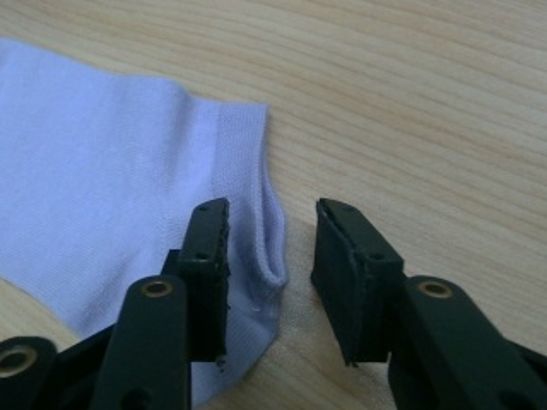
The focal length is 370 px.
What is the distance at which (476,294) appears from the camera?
0.109m

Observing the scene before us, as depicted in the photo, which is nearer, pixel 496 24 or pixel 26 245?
pixel 26 245

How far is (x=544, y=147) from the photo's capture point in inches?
4.98

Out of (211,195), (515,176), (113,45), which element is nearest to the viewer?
(211,195)

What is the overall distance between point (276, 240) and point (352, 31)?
90 mm

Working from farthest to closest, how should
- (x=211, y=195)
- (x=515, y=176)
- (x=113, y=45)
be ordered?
(x=113, y=45) > (x=515, y=176) > (x=211, y=195)

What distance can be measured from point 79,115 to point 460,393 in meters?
0.138

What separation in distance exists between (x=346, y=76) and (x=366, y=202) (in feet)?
0.165

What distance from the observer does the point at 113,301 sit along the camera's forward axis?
104mm

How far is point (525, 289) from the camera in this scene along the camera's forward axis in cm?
10.9

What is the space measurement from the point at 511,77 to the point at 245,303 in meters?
0.121

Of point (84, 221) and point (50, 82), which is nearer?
point (84, 221)

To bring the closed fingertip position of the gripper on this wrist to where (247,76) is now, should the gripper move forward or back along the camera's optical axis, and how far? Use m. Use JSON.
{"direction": "forward", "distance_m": 0.026}

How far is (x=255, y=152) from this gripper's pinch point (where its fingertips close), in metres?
0.026

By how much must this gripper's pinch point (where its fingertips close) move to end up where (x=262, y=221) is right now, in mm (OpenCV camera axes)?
(-2, -2, -3)

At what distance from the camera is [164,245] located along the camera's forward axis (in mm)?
95

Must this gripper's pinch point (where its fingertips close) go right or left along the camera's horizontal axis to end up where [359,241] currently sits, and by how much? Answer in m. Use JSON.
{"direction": "right", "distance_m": 0.018}

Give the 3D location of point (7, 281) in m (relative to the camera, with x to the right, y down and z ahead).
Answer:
(-0.083, 0.024, 0.109)

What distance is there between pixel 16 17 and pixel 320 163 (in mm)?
149

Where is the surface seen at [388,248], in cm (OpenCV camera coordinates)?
(2.2, 0.8, 7.4)

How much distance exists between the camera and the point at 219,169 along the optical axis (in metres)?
0.107

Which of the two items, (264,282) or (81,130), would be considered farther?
(81,130)

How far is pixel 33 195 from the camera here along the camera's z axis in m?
0.118

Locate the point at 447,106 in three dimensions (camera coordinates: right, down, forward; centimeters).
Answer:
(5.9, -3.4, 13.3)

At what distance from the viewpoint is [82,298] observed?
10.6cm

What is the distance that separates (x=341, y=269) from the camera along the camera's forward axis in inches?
3.09

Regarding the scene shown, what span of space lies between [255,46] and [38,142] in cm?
8.9
